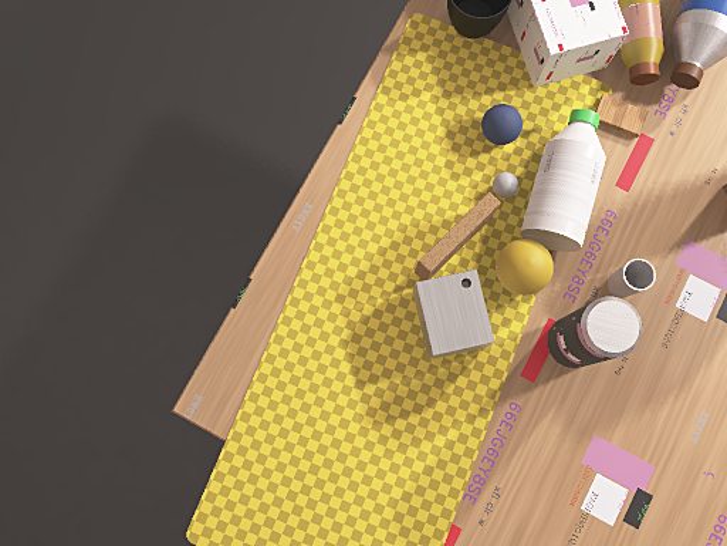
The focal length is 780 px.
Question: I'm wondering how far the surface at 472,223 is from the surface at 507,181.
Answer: 7.7 centimeters

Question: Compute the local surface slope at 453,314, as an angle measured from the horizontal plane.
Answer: 0 deg

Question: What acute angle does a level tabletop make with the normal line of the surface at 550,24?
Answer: 89 deg

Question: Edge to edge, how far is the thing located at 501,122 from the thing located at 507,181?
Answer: 2.9 centimeters

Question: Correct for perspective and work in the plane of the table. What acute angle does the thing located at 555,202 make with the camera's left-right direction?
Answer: 72 deg

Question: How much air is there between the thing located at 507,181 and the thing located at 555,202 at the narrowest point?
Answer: 1.6 centimeters

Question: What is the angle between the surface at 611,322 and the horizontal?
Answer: 0 deg

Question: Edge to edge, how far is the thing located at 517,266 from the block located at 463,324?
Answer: 2.4 centimeters

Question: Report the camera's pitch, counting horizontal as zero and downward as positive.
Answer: 79 deg

